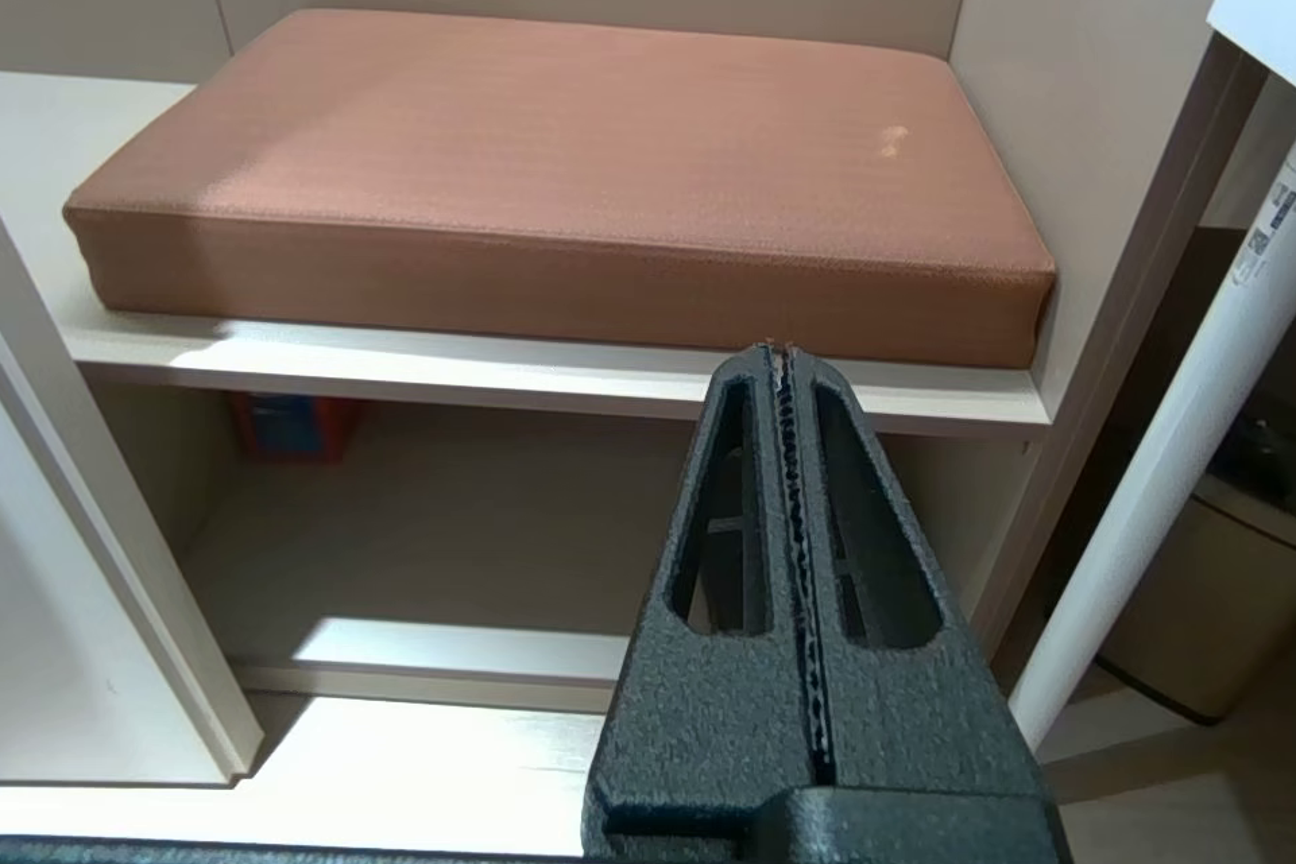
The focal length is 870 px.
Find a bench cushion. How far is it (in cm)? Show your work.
Pixel: (426, 173)
Edge pixels: (119, 152), (1026, 211)
Span in the image = √((1026 - 119)² + (211 - 152)²) = 909 px
Real span ≈ 66.7 cm
Depth = focal length · real span / span in the image = 870 · 66.7 / 909 = 63.8 cm
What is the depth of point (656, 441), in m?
1.068
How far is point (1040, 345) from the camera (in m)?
0.626
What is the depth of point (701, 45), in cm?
86.7
